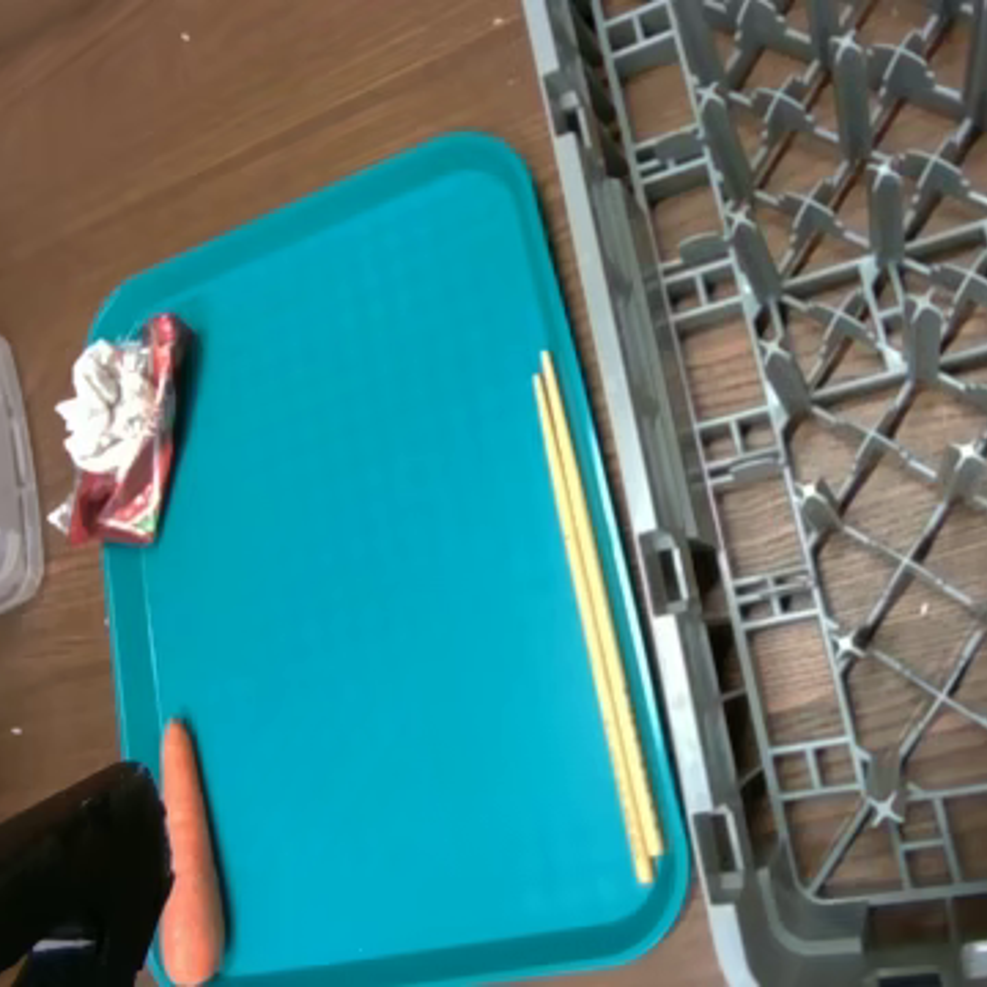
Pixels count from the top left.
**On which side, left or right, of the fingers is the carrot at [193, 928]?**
Should be left.

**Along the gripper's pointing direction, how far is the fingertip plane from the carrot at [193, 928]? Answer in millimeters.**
238 mm forward.

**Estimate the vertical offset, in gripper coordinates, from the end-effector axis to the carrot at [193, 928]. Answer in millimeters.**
It's 313 mm down in the gripper's frame.

